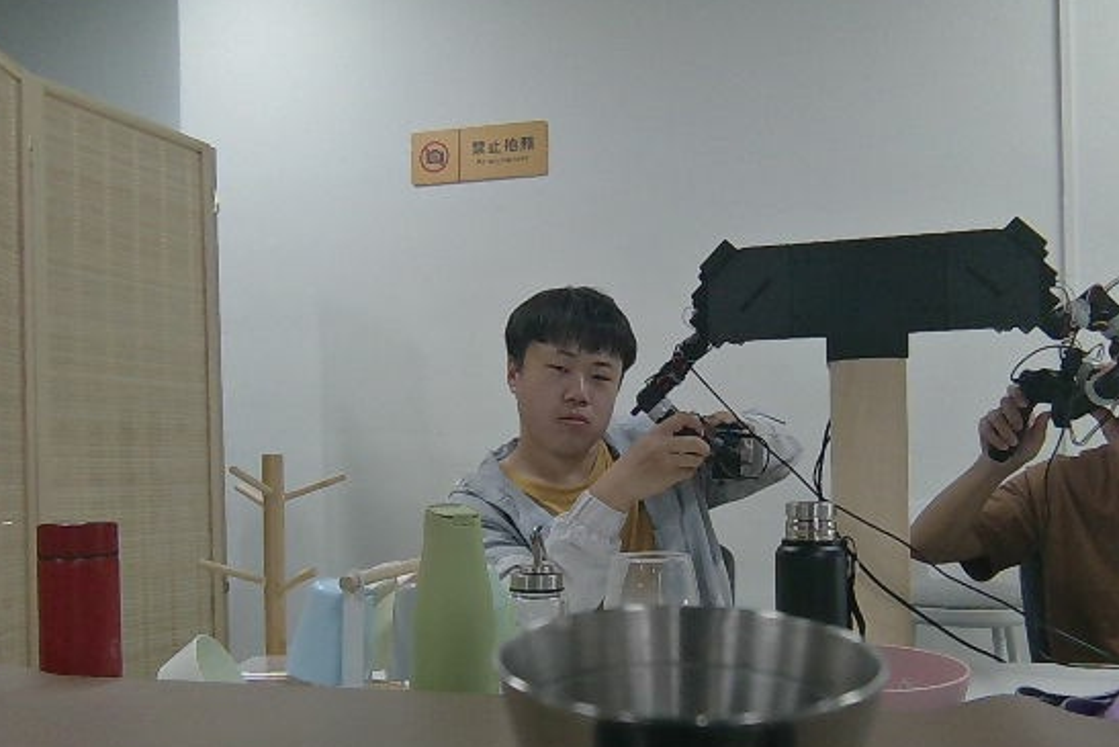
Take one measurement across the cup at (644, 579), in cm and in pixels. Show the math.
True span ≈ 6.6 cm
Opposite edges: (607, 580), (693, 578)
Span in pixels = √((693 − 607)² + (580 − 578)²) = 86 px
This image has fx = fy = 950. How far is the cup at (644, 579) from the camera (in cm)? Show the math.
Depth = focal length × true span ÷ span in pixels = 950 × 6.6 ÷ 86 = 72.9 cm
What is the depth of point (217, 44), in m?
2.819
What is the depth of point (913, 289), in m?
1.166
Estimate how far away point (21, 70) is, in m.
1.542
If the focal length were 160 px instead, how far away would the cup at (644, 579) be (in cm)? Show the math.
Depth = focal length × true span ÷ span in pixels = 160 × 6.6 ÷ 86 = 12.3 cm
